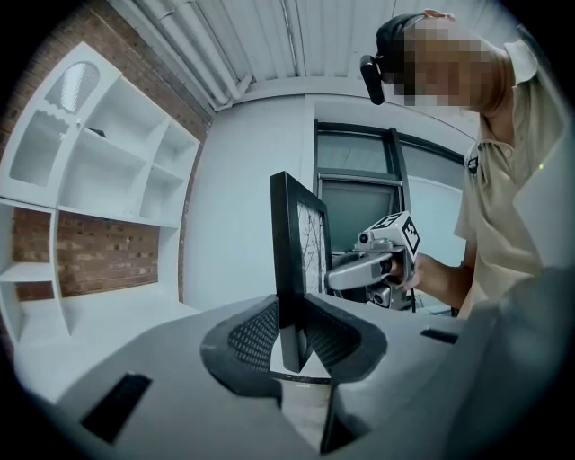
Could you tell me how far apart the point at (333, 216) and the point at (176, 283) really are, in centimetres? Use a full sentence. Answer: Going straight from the point at (333, 216) to the point at (176, 283) covers 139.0 centimetres.
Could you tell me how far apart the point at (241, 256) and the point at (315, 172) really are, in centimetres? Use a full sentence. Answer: Going straight from the point at (241, 256) to the point at (315, 172) covers 102.2 centimetres.
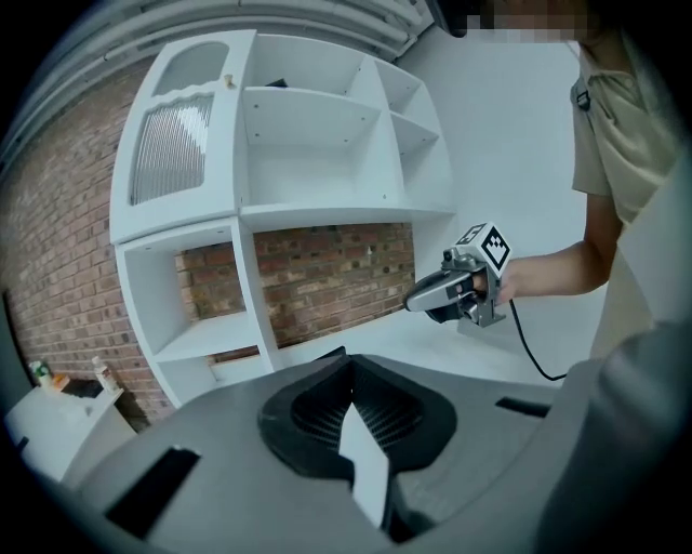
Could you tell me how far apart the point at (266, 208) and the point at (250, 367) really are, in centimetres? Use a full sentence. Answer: Going straight from the point at (266, 208) to the point at (250, 367) covers 56.3 centimetres.
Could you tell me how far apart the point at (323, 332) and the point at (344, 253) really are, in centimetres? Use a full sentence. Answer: Going straight from the point at (323, 332) to the point at (344, 253) covers 37.9 centimetres.
